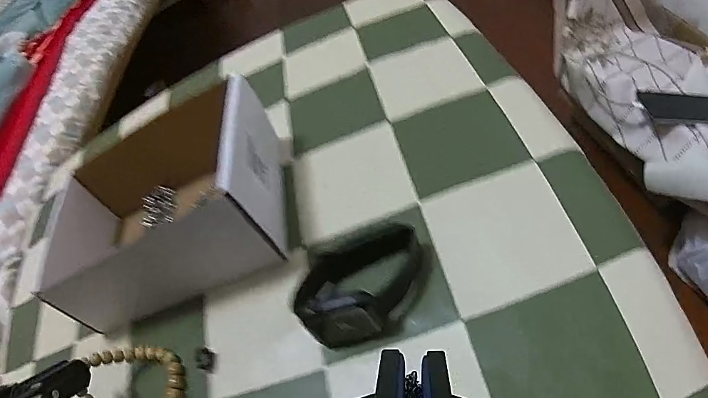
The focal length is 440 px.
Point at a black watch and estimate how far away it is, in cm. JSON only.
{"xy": [358, 294], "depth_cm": 20.6}
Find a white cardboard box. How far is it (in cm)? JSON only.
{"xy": [180, 266], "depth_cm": 24.1}
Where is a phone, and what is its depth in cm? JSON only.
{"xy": [686, 109], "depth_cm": 54.1}
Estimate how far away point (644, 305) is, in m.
0.199
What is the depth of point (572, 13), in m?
0.609
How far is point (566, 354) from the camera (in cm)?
19.8
